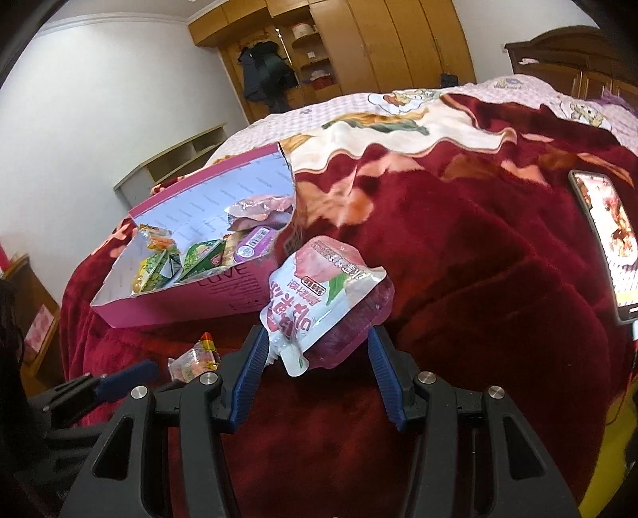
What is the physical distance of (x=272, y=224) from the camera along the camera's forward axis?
22.3 cm

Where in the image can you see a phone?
(610, 243)

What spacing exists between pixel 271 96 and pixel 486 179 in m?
3.38

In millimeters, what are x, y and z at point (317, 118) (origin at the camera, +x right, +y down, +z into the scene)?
(-9, -555, 793)

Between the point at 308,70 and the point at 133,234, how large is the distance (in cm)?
310.6

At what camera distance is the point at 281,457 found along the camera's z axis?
103mm

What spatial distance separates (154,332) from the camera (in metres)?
0.20

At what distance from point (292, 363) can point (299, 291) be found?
0.130 feet

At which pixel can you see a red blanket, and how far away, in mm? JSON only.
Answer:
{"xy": [458, 247], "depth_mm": 119}

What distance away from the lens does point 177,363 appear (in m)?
0.14

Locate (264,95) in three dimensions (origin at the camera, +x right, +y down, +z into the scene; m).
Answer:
(-0.725, -2.293, 2.620)

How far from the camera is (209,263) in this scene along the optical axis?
21.2cm

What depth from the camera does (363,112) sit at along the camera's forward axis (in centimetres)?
61.5

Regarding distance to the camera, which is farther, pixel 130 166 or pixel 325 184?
pixel 130 166

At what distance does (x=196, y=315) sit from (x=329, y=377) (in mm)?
133

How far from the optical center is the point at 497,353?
81 mm

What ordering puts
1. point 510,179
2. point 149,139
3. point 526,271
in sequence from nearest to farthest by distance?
point 526,271, point 510,179, point 149,139

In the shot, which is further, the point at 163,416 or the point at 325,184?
the point at 325,184

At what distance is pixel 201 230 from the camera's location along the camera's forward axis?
0.33 m
